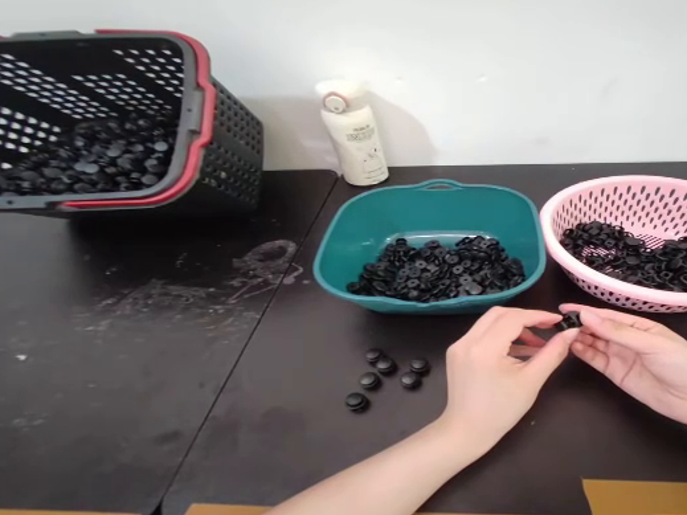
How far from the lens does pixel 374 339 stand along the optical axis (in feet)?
1.40

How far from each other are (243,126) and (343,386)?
1.454 ft

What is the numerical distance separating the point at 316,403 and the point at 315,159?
0.49m

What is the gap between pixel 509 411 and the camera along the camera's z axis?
0.891 ft

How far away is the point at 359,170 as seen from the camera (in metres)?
0.62

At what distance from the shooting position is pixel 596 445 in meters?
0.29

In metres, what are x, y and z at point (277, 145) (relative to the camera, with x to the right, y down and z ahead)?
(-0.096, -0.232, 0.708)

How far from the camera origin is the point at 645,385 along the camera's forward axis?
0.27 meters

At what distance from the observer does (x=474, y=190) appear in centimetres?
47.3

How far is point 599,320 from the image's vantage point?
10.85 inches

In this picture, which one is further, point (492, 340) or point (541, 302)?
point (541, 302)

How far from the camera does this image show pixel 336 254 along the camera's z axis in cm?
43.6

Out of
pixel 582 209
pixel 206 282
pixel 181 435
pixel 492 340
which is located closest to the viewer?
pixel 492 340

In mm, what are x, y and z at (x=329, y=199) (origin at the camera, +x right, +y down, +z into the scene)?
(-17, -113, 647)

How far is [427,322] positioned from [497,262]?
0.11m

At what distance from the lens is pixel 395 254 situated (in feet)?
1.62

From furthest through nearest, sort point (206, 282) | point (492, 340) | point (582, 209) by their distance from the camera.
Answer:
1. point (206, 282)
2. point (582, 209)
3. point (492, 340)

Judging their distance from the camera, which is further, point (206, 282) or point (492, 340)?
point (206, 282)

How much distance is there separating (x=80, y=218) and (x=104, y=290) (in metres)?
0.23

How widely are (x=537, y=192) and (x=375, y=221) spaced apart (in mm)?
319

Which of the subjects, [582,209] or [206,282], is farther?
[206,282]

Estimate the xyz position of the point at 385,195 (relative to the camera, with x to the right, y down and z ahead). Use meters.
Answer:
(0.049, -0.095, 0.491)

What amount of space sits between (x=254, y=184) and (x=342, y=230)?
0.23 m
